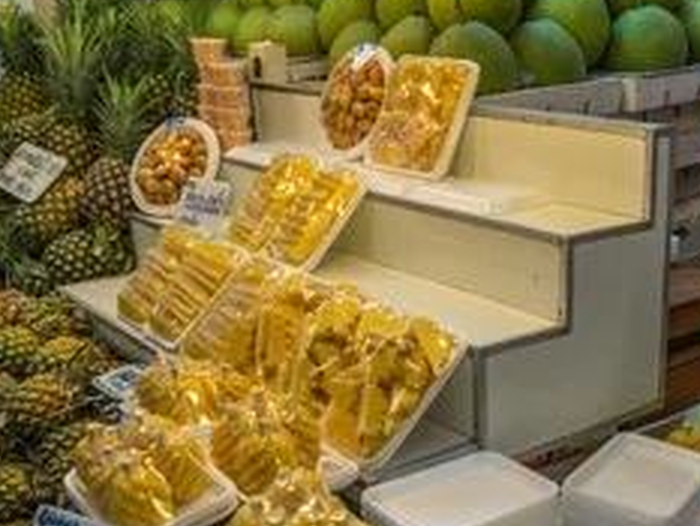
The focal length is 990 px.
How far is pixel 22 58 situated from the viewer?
435cm

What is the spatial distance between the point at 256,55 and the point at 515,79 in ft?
3.52

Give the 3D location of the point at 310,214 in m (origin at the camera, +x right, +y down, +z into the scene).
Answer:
(-0.10, -0.13, 2.87)

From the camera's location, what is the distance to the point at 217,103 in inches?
145

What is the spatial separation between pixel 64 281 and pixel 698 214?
2211 mm

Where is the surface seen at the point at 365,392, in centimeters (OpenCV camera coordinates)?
(4, 28, 210)

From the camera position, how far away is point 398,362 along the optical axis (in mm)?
2091

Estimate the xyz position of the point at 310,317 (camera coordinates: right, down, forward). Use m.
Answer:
(-0.09, 0.13, 2.38)

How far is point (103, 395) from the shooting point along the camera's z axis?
8.85 ft

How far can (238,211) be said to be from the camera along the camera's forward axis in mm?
3238

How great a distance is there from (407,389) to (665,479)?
569 mm

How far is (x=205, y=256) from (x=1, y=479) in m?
0.83

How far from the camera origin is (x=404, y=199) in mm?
2675

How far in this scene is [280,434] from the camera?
79.9 inches

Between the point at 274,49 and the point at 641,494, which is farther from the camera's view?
the point at 274,49

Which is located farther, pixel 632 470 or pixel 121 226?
pixel 121 226

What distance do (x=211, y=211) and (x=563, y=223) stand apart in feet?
4.84

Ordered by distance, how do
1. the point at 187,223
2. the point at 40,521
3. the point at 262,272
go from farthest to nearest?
the point at 187,223 → the point at 262,272 → the point at 40,521

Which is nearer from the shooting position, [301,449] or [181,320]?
[301,449]

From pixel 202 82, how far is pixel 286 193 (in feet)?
3.02

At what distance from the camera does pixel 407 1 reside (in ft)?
10.5

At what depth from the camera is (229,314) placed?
8.70 ft

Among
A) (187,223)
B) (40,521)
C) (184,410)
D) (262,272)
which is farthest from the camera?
(187,223)
